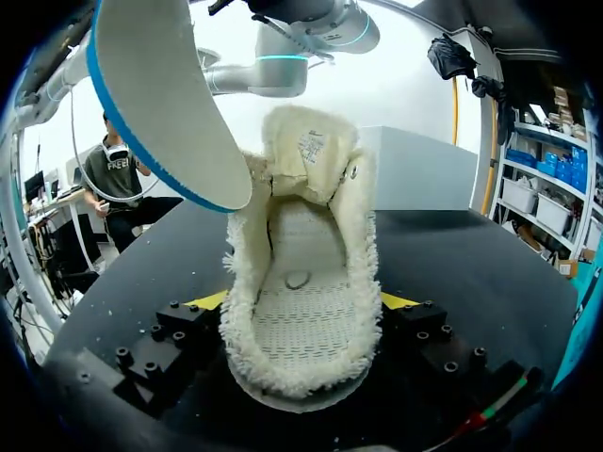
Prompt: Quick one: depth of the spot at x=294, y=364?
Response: 7.7 cm.

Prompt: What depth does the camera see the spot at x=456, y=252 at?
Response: 19.3 cm.

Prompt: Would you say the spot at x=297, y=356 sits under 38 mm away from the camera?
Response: No.

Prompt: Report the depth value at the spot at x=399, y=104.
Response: 127.3 cm.

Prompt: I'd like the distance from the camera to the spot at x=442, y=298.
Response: 12.8 cm.

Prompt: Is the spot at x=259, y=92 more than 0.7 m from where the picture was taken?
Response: No.

